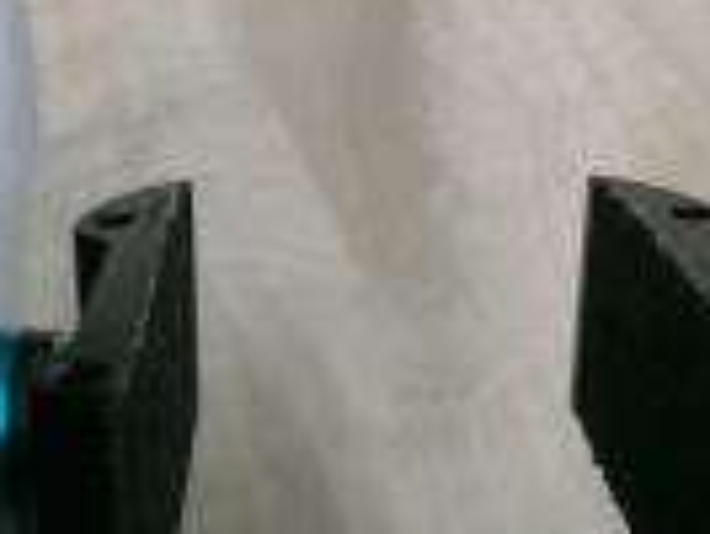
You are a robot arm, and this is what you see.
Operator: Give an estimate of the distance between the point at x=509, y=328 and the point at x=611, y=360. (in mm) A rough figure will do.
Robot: 56
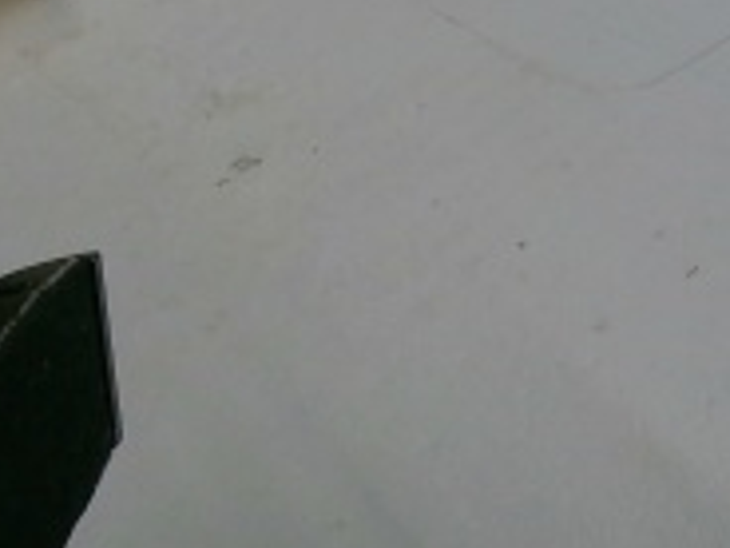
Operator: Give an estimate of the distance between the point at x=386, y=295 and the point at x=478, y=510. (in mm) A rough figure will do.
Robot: 60
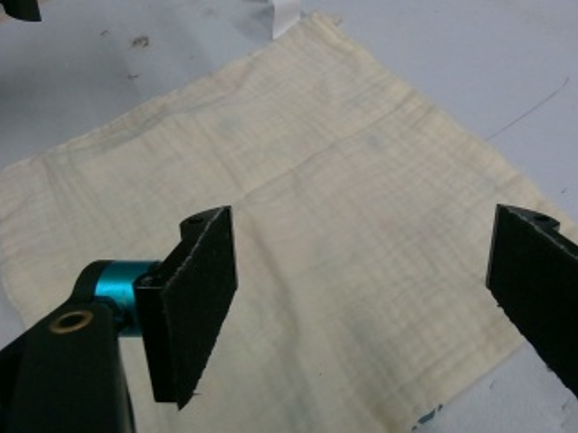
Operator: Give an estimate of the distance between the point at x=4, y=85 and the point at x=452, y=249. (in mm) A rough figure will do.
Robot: 418
